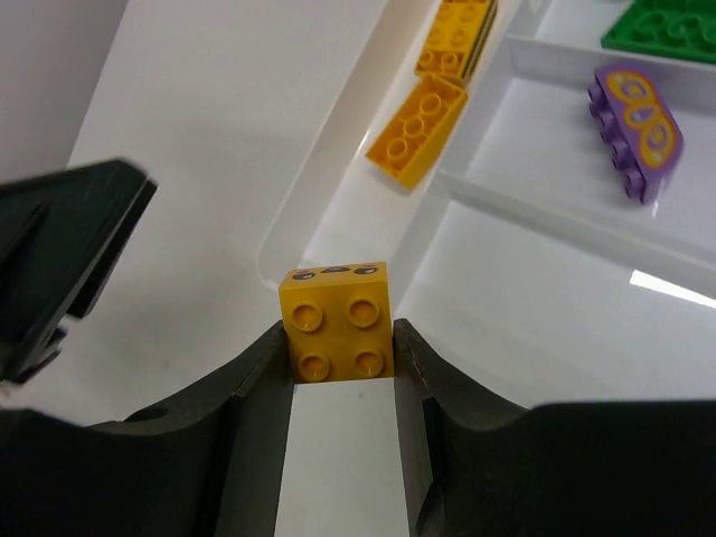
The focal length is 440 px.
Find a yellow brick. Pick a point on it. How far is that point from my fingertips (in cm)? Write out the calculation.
Where the fingertips would meet: at (344, 329), depth ≈ 14.9 cm
Yellow brick: at (408, 145), depth ≈ 26.4 cm
Forward = object depth − fingertip depth = 26.4 − 14.9 = 11.5 cm
Right of the fingertips ≈ 3.4 cm
Down from the fingertips ≈ -9.4 cm
Straight-line distance = √(forward² + right² + down²) = √(11.5² + 3.4² + (-9.4)²) = 15.2 cm
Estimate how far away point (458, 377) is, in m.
0.094
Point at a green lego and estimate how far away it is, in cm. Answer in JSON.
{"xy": [672, 28], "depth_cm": 20.6}
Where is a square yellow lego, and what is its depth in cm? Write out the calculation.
Pixel: (333, 307)
Opposite edges: (331, 266), (342, 380)
Span in the image = √((342 − 331)² + (380 − 266)²) = 115 px
True span ≈ 3.6 cm
Distance = focal length × true span / span in the image = 440 × 3.6 / 115 = 13.8 cm
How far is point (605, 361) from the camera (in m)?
0.212
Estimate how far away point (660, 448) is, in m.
0.032
